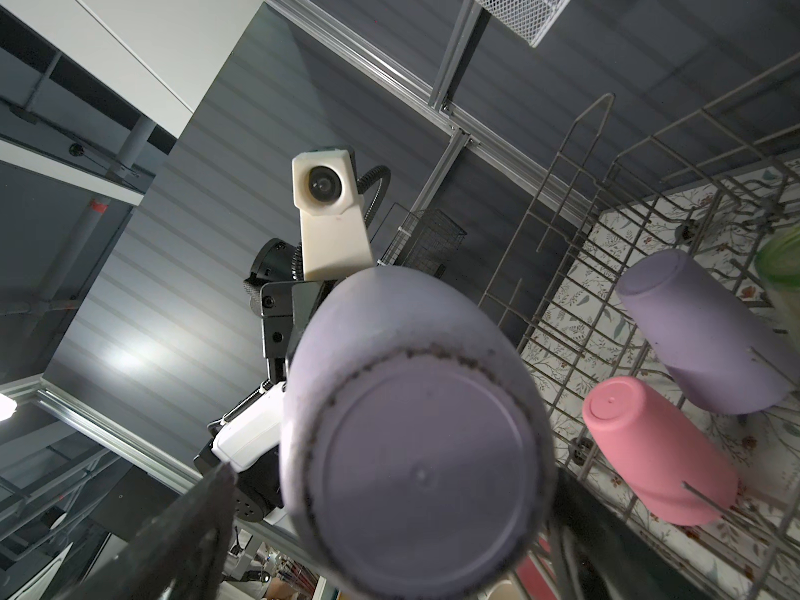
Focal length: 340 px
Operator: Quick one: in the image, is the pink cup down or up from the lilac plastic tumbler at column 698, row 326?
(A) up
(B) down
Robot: B
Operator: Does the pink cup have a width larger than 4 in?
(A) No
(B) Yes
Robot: A
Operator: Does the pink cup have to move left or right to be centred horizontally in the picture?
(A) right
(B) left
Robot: B
